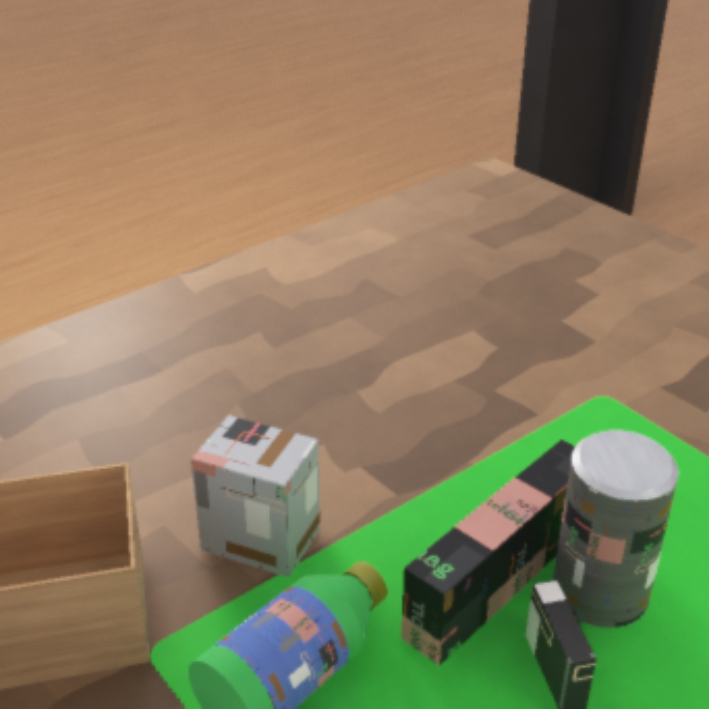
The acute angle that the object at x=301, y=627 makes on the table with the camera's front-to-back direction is 43 deg.
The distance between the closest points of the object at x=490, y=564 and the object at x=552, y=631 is 1.0 in.
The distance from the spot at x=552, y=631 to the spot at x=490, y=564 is 2.2 in.
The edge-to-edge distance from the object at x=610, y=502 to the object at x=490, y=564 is 0.4 in.
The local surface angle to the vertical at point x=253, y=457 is 90 deg.
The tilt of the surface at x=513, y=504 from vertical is 90 deg.
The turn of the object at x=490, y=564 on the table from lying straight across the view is 46 deg.
